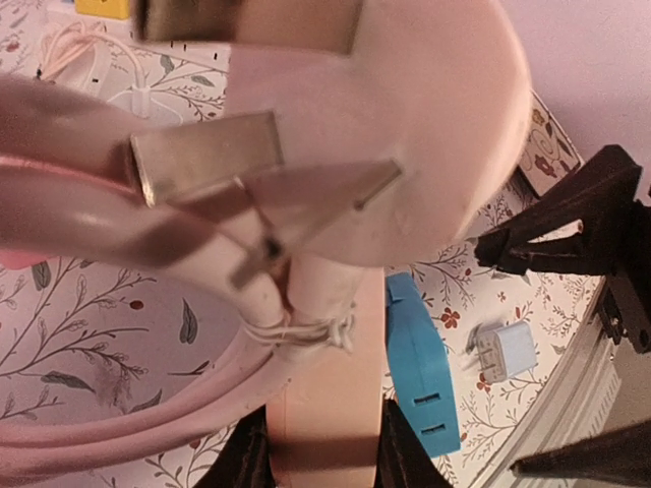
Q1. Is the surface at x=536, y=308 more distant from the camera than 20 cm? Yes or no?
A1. Yes

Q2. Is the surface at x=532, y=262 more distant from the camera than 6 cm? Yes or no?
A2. Yes

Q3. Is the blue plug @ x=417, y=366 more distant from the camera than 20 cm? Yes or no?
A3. No

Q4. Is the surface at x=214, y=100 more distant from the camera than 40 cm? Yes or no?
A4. No

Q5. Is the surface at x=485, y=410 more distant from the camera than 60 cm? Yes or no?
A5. No

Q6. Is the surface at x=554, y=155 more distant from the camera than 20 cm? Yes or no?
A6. Yes

